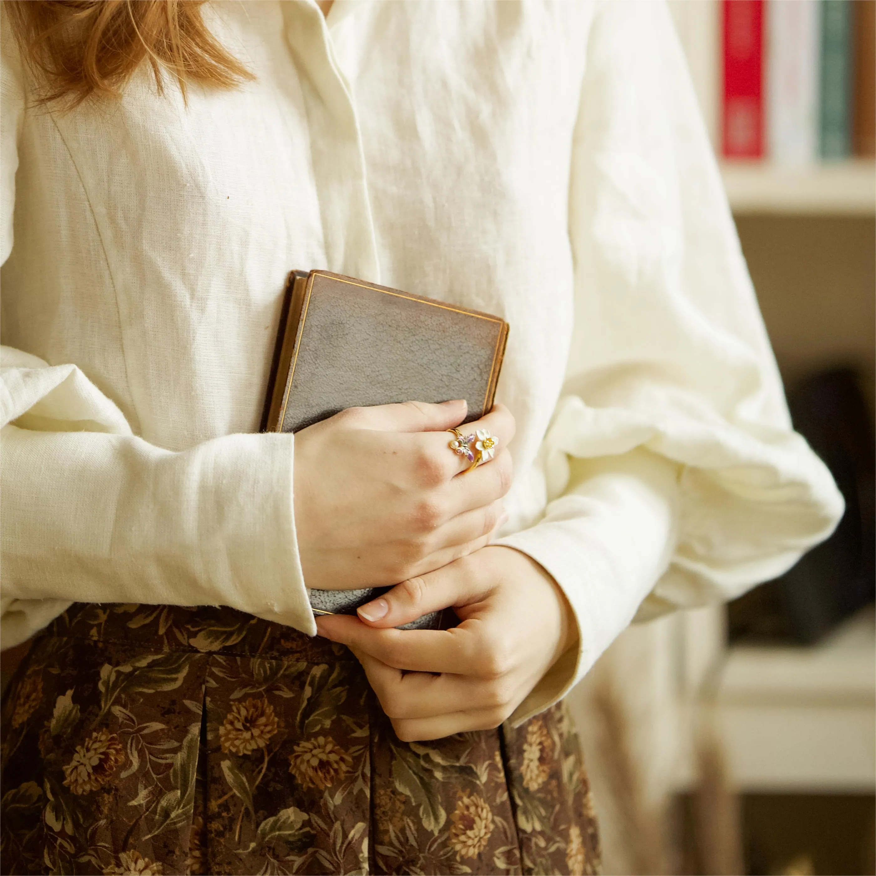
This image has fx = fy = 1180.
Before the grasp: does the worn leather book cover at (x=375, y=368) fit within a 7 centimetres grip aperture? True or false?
false
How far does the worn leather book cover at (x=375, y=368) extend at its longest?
16.0 centimetres
